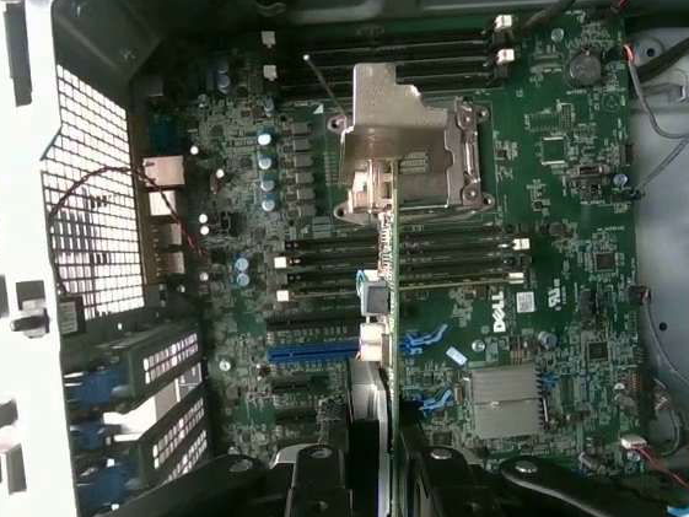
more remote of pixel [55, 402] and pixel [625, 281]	pixel [625, 281]
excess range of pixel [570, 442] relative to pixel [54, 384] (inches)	6
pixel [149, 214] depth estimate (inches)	11
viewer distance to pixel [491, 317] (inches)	12
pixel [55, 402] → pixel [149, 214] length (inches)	6
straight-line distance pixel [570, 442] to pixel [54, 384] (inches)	12
